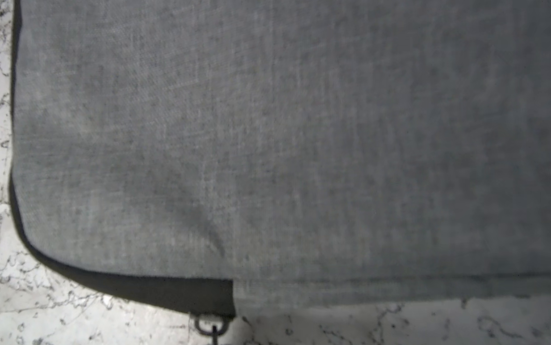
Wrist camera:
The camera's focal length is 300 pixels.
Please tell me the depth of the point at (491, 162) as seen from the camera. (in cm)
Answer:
8.4 centimetres
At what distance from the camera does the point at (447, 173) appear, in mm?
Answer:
84 millimetres
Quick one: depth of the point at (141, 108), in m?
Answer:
0.095 metres
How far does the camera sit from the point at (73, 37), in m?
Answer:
0.102 metres
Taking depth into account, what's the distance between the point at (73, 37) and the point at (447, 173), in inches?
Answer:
4.9 inches
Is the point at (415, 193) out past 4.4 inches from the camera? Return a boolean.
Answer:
false
